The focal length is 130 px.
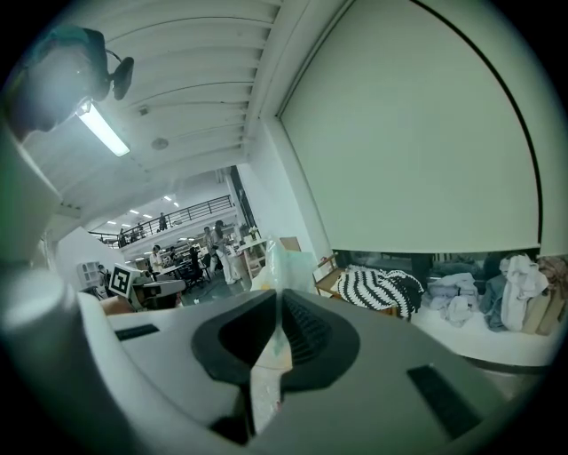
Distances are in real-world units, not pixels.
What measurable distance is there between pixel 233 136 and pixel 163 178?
1.543 m

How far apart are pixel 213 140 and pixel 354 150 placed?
7.280ft

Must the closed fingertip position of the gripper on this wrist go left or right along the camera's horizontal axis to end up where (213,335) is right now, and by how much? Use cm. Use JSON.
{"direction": "left", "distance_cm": 2.6}

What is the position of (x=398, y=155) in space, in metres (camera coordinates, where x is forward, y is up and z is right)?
(0.636, 0.446, 0.737)

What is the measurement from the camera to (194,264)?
3571 mm

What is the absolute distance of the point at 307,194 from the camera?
5.135 ft

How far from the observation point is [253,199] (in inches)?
127.12

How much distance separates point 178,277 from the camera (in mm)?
3333

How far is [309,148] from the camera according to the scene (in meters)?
1.323

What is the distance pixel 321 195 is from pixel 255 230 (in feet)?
5.272

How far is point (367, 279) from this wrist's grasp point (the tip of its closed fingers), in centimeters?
97.7

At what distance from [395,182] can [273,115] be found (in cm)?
169.5

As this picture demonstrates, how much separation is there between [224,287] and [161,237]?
3.121 m

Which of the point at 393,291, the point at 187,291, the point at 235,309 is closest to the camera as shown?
the point at 235,309

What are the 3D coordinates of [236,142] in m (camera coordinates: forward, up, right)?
(2.237, 1.585, -0.857)

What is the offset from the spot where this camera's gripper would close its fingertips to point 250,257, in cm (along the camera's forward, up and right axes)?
(261.8, -59.3, -64.2)

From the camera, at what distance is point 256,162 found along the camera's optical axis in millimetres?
2205

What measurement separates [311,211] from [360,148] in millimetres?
857

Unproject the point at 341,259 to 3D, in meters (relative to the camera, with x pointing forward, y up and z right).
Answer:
(1.698, -0.454, 0.802)

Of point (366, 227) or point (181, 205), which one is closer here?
point (366, 227)

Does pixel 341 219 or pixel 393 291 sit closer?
pixel 393 291

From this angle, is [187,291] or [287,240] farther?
[187,291]

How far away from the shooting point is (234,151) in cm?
243.8

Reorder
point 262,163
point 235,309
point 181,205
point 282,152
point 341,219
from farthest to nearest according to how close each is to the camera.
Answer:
point 181,205
point 262,163
point 282,152
point 341,219
point 235,309

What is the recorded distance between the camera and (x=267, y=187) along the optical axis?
84.90 inches

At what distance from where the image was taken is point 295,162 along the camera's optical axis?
1553 millimetres

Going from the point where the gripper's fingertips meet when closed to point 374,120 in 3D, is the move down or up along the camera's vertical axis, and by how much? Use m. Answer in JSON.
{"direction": "up", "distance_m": 0.769}
